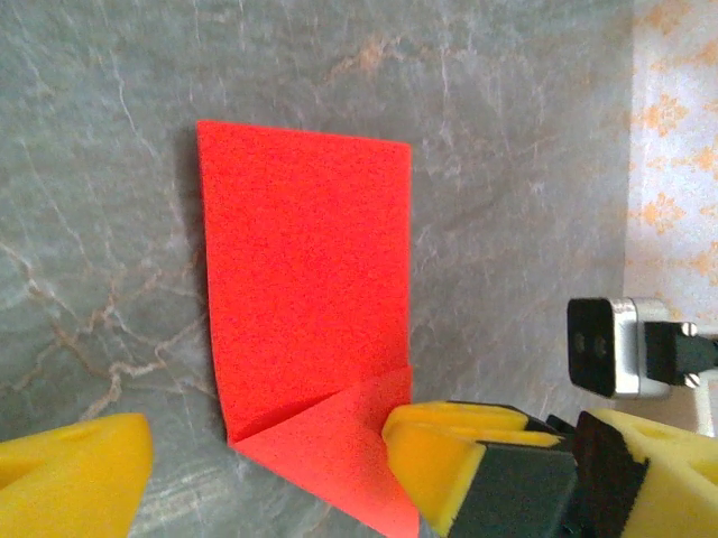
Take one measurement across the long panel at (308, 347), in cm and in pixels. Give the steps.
Actual span ≈ 13.0 cm
Edges: (304, 132), (311, 492)
Span in the image = √((311 - 304)² + (492 - 132)²) = 360 px
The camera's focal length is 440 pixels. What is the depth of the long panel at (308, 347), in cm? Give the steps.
Distance from the camera = focal length × actual span / span in the image = 440 × 13.0 / 360 = 15.9 cm
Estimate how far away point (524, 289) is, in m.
0.325
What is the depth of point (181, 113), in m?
0.123
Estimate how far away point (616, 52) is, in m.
0.531
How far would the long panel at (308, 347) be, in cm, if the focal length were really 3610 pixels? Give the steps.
Distance from the camera = focal length × actual span / span in the image = 3610 × 13.0 / 360 = 130.4 cm
